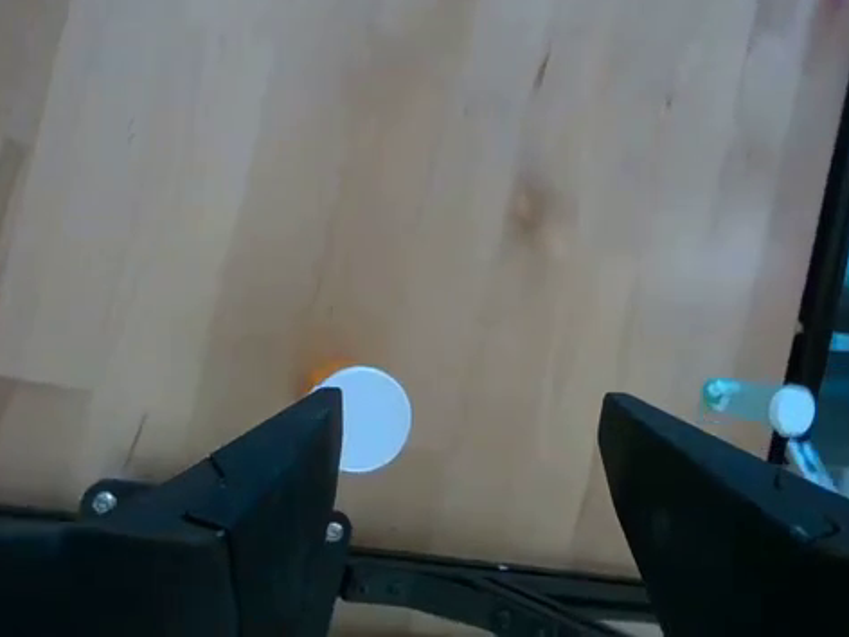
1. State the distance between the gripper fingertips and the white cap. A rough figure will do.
15 cm.
